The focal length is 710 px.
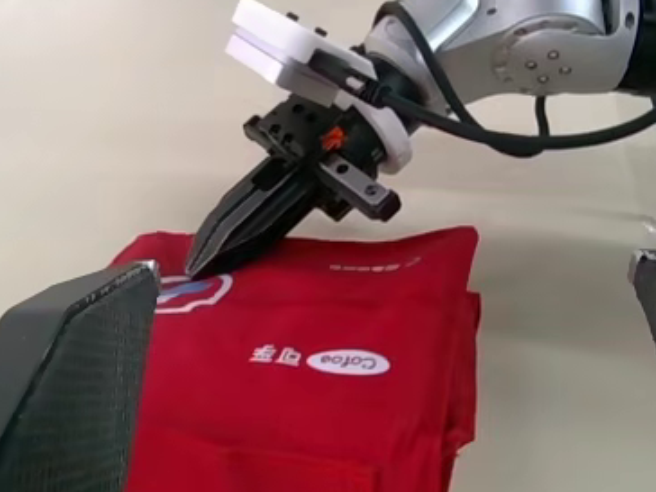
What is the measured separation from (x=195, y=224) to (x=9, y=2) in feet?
1.338

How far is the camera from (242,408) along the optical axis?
0.848ft

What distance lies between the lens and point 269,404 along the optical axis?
259 mm

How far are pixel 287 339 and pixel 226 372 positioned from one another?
0.029 m

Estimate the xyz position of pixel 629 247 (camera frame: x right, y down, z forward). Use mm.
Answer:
(169, 1, 393)

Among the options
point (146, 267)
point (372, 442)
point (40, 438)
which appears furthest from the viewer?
point (372, 442)

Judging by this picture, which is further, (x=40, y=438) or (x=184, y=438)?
(x=184, y=438)

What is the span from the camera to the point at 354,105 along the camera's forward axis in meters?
0.326

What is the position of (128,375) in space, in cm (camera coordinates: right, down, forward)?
(-2.5, 1.7, 9.2)

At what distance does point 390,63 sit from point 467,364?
144mm

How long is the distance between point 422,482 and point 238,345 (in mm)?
94

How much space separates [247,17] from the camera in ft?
0.984

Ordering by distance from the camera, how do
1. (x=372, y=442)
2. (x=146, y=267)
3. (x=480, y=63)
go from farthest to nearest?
(x=480, y=63)
(x=372, y=442)
(x=146, y=267)

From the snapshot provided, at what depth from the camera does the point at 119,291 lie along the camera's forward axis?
3.48 inches

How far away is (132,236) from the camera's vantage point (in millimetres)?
403

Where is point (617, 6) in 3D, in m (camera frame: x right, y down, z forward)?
(0.135, -0.111, 0.321)

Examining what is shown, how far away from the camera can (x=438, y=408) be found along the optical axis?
0.255 m

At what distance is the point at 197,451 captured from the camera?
24.9cm

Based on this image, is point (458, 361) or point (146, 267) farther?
point (458, 361)

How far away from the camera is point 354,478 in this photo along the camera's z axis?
0.233 m

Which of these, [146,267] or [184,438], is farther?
[184,438]

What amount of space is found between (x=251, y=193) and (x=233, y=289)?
51mm

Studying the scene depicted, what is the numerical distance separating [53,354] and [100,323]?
0.46 inches
